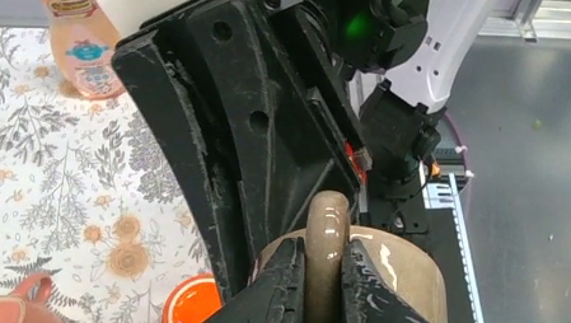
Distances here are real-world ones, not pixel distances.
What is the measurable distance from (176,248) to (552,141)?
526 mm

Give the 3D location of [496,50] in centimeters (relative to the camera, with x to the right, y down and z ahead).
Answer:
(33.2, -17.5, 83.9)

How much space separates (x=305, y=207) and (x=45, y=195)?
1.809ft

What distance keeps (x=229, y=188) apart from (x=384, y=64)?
167 mm

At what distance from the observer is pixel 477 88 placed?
79.1 centimetres

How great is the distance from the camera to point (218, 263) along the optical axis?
19.7 centimetres

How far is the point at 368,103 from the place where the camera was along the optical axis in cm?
59.2

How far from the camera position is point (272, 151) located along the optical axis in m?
0.197

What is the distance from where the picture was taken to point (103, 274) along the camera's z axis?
62.2cm

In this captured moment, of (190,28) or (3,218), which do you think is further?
(3,218)

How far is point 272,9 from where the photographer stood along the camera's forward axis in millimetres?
207

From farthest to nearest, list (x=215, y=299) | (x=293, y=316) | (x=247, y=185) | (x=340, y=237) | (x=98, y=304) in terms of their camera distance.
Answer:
(x=98, y=304)
(x=215, y=299)
(x=247, y=185)
(x=340, y=237)
(x=293, y=316)

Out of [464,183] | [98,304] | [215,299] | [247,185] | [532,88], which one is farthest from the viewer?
[532,88]

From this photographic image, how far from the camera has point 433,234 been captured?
0.649 metres

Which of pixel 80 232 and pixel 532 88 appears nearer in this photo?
pixel 80 232

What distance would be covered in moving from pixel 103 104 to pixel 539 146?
59.9cm

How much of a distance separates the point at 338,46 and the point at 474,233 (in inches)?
16.39

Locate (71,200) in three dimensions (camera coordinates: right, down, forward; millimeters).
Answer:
(-255, 47, 675)

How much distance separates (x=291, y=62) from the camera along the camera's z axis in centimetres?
21.8

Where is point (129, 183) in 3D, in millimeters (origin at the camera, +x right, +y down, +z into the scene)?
(-191, 28, 689)

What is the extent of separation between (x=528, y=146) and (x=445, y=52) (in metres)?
0.281

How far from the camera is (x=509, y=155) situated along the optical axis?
72.4 centimetres

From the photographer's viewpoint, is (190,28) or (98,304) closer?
(190,28)
